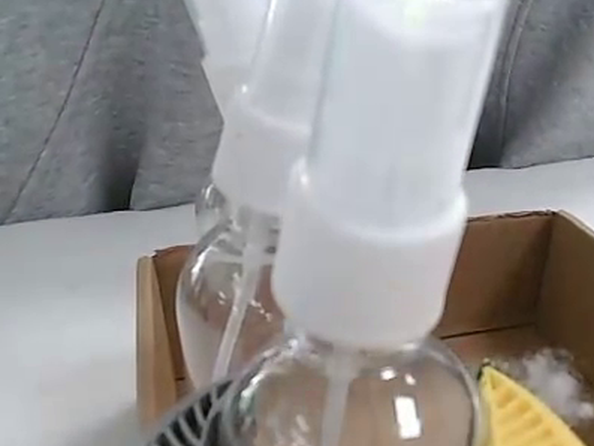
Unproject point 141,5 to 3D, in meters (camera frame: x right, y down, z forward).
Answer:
(-0.066, -0.092, 0.294)

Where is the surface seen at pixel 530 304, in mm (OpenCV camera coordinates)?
(87, 30, 246)

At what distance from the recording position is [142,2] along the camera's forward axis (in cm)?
29.4

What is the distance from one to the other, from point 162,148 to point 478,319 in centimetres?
17.3

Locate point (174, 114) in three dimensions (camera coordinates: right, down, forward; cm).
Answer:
(-5.8, -5.1, 32.4)

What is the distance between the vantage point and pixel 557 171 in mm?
394

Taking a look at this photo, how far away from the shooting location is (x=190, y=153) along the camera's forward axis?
33.5 centimetres

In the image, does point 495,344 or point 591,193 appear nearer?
point 495,344

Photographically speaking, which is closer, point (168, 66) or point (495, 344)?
point (495, 344)

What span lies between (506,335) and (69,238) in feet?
0.662

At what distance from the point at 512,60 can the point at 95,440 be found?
28.8 cm

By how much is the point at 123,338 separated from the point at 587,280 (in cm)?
16.7

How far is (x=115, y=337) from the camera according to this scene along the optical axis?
0.844 feet

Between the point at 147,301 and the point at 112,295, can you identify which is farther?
the point at 112,295

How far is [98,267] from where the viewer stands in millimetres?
301

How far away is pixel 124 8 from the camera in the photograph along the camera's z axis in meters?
0.295

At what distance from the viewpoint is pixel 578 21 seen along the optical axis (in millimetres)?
362

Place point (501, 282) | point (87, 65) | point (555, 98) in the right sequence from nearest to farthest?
1. point (501, 282)
2. point (87, 65)
3. point (555, 98)

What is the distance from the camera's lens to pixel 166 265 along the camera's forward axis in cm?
21.1

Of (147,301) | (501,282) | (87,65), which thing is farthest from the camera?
(87,65)

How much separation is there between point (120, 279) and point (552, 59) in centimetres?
25.9

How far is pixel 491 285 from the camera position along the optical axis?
0.241 m

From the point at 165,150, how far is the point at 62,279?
80 mm
